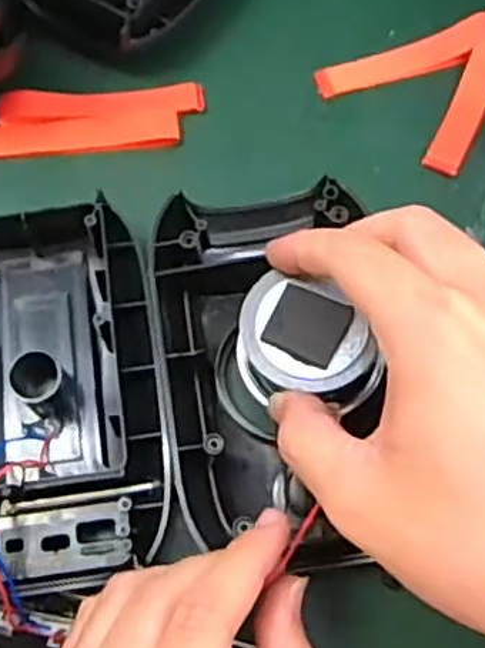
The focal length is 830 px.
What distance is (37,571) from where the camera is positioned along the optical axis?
0.316 m

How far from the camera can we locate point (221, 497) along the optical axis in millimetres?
328

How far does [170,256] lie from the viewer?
341mm

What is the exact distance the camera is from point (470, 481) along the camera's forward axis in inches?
8.55

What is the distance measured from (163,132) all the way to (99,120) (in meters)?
0.032

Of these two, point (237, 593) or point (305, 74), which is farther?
point (305, 74)

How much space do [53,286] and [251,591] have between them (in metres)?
0.174

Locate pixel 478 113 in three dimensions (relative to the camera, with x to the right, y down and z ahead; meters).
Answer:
(0.112, -0.100, 0.398)

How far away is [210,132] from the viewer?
396 millimetres

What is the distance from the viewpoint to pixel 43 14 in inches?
15.72

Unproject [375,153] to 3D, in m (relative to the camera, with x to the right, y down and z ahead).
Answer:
(0.063, -0.081, 0.396)

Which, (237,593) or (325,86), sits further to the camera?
(325,86)

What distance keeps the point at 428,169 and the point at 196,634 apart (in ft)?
0.813

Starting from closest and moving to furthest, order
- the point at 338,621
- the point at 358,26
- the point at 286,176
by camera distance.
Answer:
the point at 338,621 < the point at 286,176 < the point at 358,26

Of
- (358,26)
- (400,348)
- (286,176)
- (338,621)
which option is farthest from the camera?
(358,26)

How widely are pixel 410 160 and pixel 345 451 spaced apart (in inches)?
7.54

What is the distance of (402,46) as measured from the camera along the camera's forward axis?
413 millimetres

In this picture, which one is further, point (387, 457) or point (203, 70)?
point (203, 70)

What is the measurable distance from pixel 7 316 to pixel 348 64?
0.204 metres

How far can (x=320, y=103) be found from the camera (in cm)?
40.5

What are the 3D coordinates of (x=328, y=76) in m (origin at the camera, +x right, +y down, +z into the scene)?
(0.042, -0.122, 0.409)

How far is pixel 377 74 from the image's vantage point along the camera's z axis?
0.408 metres

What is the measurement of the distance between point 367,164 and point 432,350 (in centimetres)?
18.7
